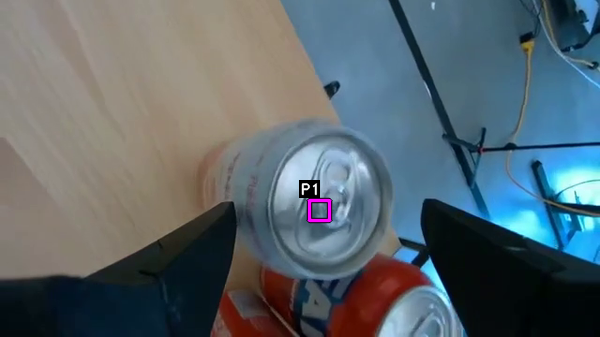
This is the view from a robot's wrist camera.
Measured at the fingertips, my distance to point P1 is 0.007 meters.
